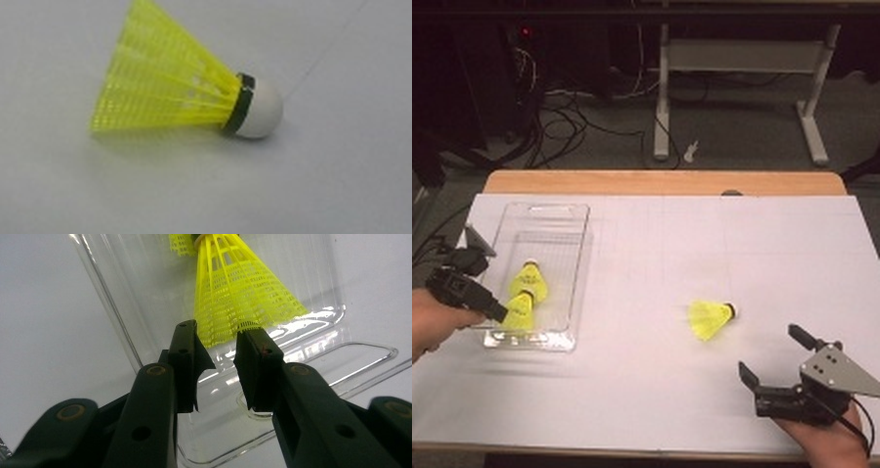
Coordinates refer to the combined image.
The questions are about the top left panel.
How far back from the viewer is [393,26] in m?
0.32

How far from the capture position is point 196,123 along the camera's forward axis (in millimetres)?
204

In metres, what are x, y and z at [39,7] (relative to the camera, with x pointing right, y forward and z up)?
(-0.109, 0.291, 0.071)

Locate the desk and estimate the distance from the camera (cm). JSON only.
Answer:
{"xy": [372, 22], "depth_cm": 31.8}

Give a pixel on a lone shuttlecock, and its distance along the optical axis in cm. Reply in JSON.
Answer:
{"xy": [181, 85], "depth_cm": 19.1}

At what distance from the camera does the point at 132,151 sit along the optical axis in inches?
7.93

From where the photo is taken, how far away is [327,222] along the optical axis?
0.19 meters

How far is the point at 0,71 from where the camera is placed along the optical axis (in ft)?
0.77

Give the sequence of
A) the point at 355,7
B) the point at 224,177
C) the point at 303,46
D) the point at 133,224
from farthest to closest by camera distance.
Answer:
the point at 355,7 > the point at 303,46 > the point at 224,177 > the point at 133,224

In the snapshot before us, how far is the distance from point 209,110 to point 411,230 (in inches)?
3.50

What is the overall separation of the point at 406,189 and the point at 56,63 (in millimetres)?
179

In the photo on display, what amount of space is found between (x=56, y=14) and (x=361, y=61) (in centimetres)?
18.8

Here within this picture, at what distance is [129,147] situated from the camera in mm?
204

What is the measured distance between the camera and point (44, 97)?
0.731 ft

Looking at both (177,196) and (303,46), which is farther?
(303,46)

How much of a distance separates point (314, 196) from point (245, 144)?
0.04 m

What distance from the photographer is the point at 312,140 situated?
22.1 centimetres

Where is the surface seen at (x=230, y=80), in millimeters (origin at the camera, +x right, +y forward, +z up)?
(10, 199, 16)

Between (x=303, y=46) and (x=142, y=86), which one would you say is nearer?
(x=142, y=86)
